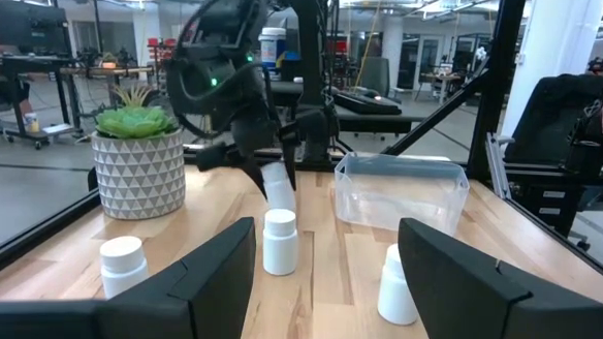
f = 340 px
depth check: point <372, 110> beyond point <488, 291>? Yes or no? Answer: Yes.
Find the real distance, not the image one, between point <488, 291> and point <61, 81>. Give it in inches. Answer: Approximately 174.3 inches.
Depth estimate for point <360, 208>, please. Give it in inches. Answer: Approximately 21.1 inches.
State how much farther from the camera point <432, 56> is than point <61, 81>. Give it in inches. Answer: Approximately 33.6 inches.
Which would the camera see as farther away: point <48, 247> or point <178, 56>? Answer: Point <48, 247>.
